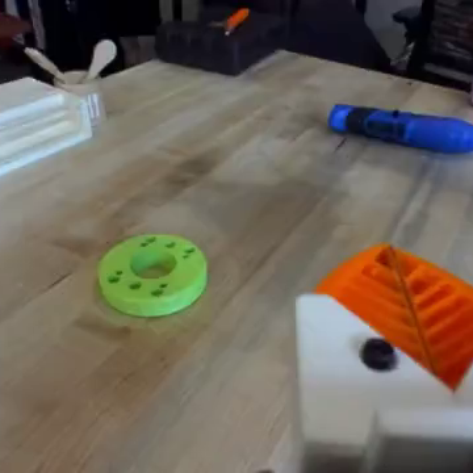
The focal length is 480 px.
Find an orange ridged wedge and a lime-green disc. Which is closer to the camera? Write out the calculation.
Orange ridged wedge: at (425, 309), depth ≈ 13.7 cm
Lime-green disc: at (153, 268), depth ≈ 42.4 cm
Compare the depths: 13.7 < 42.4
Closer to the camera: orange ridged wedge
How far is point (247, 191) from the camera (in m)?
0.549
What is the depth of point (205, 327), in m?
0.380
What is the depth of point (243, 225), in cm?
49.4
